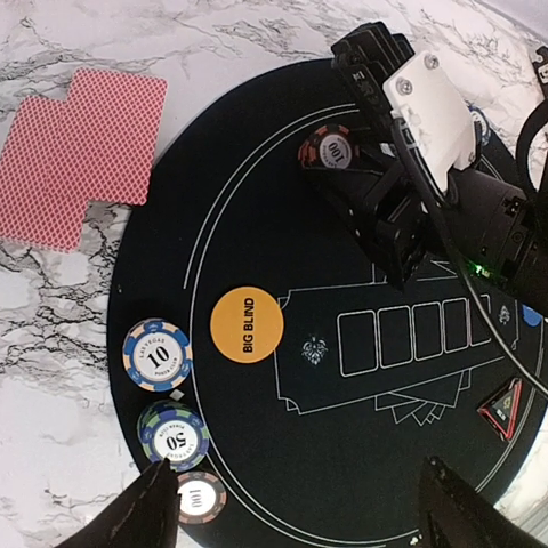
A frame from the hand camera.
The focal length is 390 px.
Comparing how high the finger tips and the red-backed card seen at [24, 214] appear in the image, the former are lower.
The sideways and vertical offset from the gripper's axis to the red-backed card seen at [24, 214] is 15.6 cm to the left and 4.7 cm up.
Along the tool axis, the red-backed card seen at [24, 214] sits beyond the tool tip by 11.9 cm.
